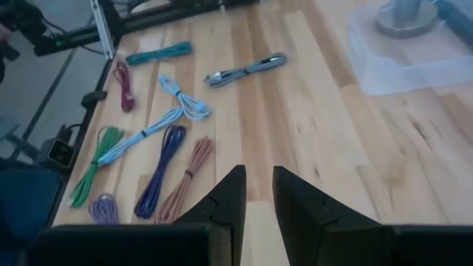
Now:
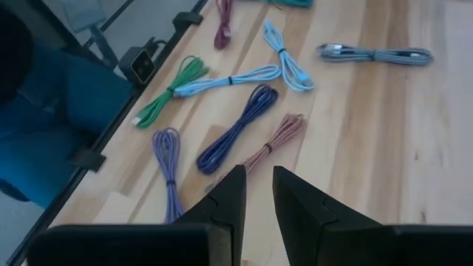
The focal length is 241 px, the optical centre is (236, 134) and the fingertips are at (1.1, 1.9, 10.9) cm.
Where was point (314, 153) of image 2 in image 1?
[226, 161]
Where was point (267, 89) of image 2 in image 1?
[175, 127]
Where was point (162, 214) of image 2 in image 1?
out of view
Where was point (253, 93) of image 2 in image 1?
[165, 135]
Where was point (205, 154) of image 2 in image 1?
[139, 202]
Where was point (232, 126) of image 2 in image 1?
[156, 169]
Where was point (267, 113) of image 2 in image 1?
[181, 146]
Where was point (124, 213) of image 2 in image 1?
out of view
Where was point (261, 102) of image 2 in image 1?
[173, 140]
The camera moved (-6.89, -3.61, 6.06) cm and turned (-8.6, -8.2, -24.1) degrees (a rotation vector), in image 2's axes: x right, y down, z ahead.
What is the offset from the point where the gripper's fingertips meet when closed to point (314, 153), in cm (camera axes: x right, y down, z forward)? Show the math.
Same point in image 1: (226, 161)
Lens distortion: small
With the camera's turn undone = (226, 161) rotated by (8.6, 8.2, 24.1) degrees = (257, 126)
Shift in x = 257 − 314 = -57 px
Pixels from centre = 257 − 236 = 21 px
Depth = (focal length × move right − pixels from centre × move ahead) / shift = (241 × (-6.89) − 21 × 6.06) / (-57) = (-1660.49 − 127.26) / (-57) = -1787.75 / (-57) = 31.4 cm
Right of the camera = (x − centre x) × depth / focal length = (314 − 236) × 31.4 / 241 = 10.2 cm
Down from the camera = (y − centre y) × depth / focal length = (153 − 134) × 31.4 / 241 = 2.5 cm
From the fingertips = (right, down, depth) − fingertips = (10.2, 2.5, 31.4) − (1.1, 1.9, 10.9) = (9.1, 0.6, 20.5) cm
Is that point where the fingertips would close? no
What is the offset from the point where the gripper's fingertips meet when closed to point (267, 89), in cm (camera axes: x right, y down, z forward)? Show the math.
Same point in image 1: (175, 127)
Lens distortion: small
With the camera's turn undone = (175, 127) rotated by (8.6, 8.2, 24.1) degrees = (224, 75)
Shift in x = 224 − 267 = -43 px
Pixels from centre = 224 − 236 = -12 px
Depth = (focal length × move right − pixels from centre × move ahead) / shift = (241 × (-6.89) − (-12) × 6.06) / (-43) = (-1660.49 − (-72.72)) / (-43) = -1587.77 / (-43) = 36.9 cm
Right of the camera ≈ 4.9 cm
Down from the camera ≈ -7.0 cm
From the fingertips = (right, down, depth) − fingertips = (4.9, -7.0, 36.9) − (1.1, 1.9, 10.9) = (3.8, -8.9, 26.0) cm
Is that point where the fingertips would close? no
